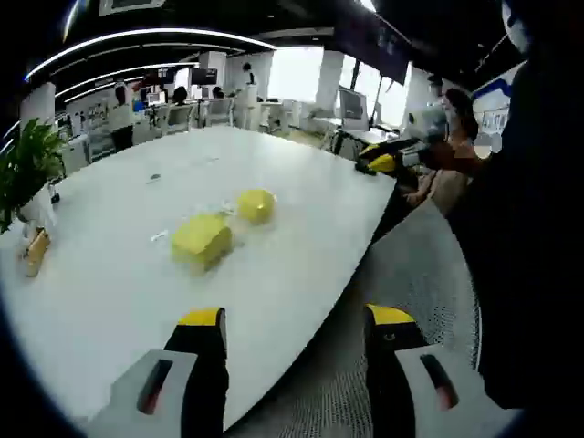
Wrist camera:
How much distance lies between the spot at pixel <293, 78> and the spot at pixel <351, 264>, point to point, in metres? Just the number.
5.917
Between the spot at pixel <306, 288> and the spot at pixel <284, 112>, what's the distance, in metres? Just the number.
3.649
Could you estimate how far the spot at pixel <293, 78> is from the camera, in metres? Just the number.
4.555
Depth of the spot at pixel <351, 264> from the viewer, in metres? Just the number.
0.366
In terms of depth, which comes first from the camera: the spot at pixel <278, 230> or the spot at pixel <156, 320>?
spot at pixel <156, 320>
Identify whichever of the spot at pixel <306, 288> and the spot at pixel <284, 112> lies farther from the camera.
spot at pixel <284, 112>
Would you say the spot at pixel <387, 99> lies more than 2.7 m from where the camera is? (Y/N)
Y
